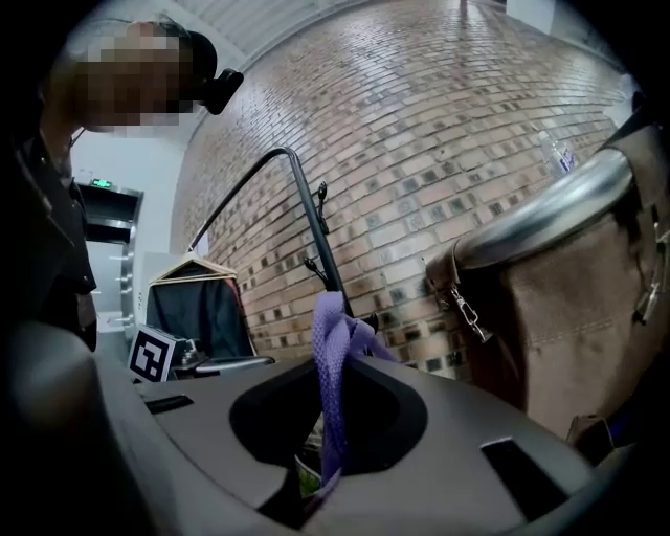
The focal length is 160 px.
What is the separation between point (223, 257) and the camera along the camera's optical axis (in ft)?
2.897

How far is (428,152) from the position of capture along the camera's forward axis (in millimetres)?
432

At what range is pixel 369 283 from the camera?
0.503 metres

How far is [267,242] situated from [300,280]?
0.265 m

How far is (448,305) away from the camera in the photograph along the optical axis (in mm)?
402

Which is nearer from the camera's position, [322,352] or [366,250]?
[322,352]

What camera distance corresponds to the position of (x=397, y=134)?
475 millimetres

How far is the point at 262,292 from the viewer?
2.331ft

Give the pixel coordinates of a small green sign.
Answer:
(102, 184)

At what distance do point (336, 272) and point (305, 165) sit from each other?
1.962ft

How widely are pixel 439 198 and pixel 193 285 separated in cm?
110.5

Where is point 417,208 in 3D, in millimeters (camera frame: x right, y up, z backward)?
(255, 186, -449)

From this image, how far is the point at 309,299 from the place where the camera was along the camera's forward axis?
596 mm

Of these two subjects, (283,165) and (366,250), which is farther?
(283,165)

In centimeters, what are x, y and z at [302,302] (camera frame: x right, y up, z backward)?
(-13.3, -13.3, -61.1)

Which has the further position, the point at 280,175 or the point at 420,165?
the point at 280,175

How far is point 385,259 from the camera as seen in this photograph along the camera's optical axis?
0.485 meters

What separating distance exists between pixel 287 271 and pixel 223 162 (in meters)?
1.226
